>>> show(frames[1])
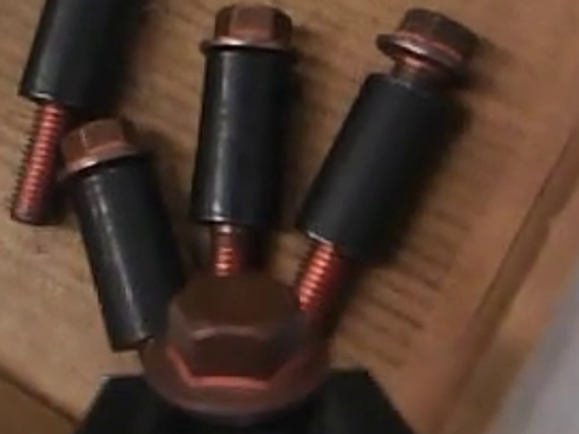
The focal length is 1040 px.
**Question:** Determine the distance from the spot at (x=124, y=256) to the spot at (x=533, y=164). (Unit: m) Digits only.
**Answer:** 0.082

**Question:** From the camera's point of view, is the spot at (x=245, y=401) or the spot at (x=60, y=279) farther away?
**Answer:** spot at (x=60, y=279)

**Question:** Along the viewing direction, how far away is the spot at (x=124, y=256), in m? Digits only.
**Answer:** 0.205

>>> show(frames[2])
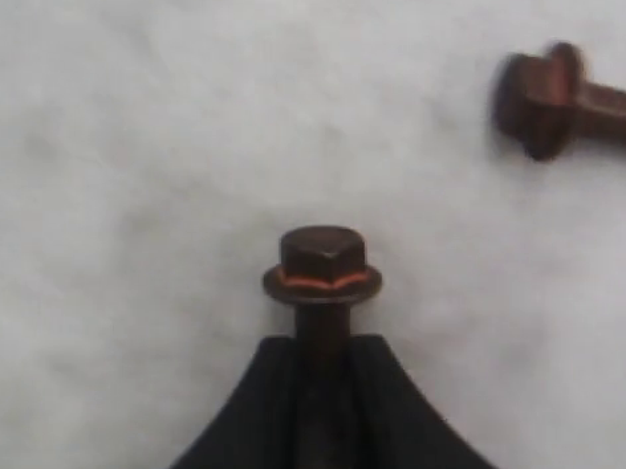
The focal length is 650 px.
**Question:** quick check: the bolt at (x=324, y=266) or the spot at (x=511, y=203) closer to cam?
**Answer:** bolt at (x=324, y=266)

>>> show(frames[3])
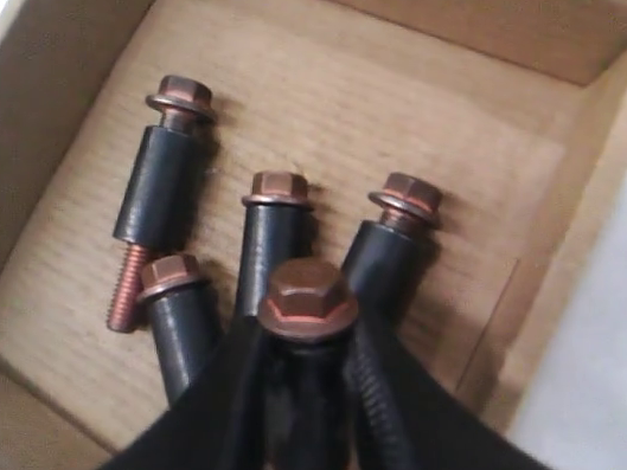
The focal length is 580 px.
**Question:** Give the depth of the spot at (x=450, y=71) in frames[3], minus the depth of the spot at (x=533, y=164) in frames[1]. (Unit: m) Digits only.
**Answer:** -0.043

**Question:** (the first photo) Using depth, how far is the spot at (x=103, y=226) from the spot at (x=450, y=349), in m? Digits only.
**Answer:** 0.071

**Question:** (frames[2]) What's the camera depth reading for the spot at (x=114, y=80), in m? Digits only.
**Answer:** 0.127

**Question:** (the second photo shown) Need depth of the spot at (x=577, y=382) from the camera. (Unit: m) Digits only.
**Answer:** 0.132

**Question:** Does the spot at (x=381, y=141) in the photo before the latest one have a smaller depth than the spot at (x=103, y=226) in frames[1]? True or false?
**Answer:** true

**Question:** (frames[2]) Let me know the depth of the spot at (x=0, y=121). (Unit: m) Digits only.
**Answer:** 0.129

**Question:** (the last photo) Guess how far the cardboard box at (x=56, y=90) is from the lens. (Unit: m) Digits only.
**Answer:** 0.178

